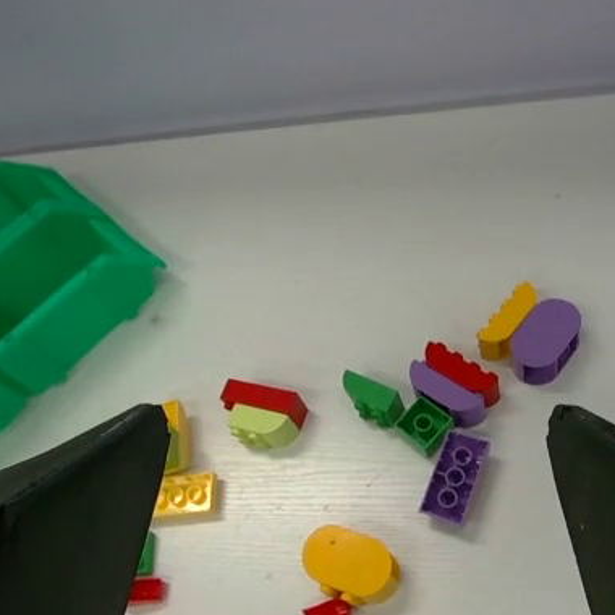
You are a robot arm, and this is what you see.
Check whether the width of the yellow rounded lego seen at [353, 567] is under 8.9 centimeters. Write 1 for yes and 0 for no.
1
camera to the yellow rounded lego seen at [353, 567] distance pls
41.9 centimeters.
